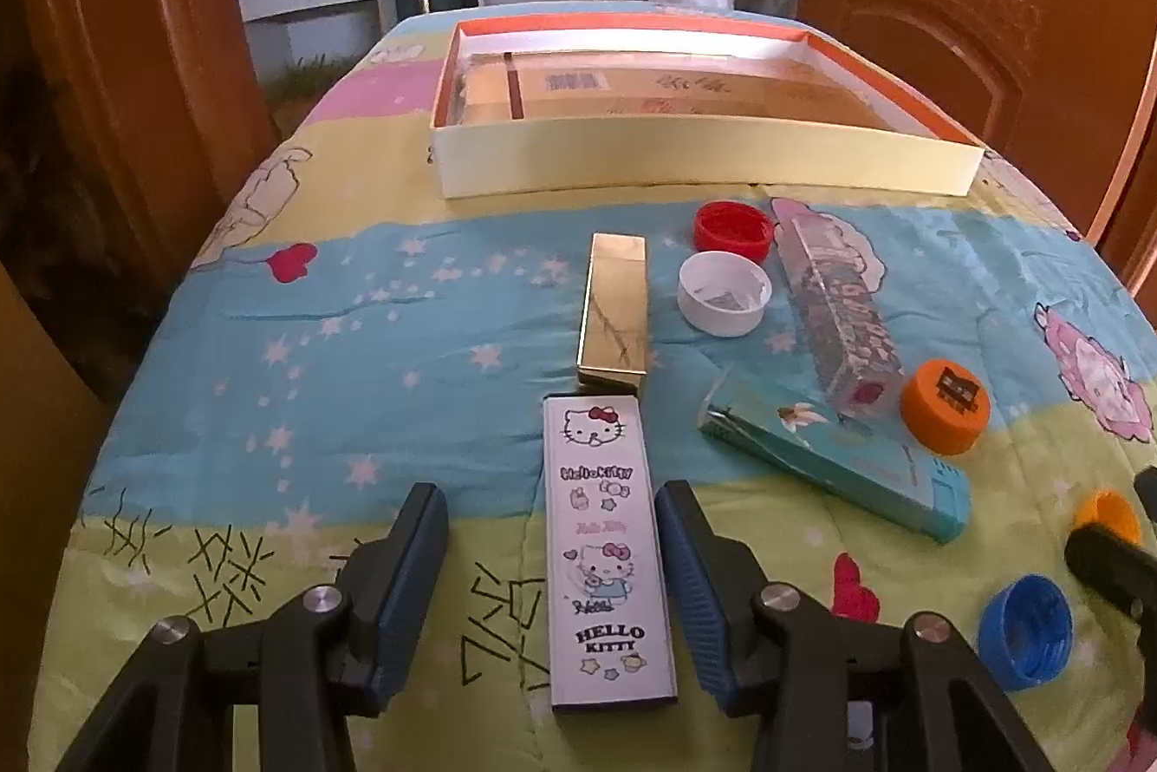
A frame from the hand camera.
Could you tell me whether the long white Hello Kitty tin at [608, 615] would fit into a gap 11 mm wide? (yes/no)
no

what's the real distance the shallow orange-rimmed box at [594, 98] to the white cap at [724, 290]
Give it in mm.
173 mm

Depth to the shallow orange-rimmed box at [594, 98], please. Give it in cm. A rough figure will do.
28 cm

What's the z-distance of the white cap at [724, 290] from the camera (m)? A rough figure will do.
0.16 m

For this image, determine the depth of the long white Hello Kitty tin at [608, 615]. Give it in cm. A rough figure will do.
10 cm

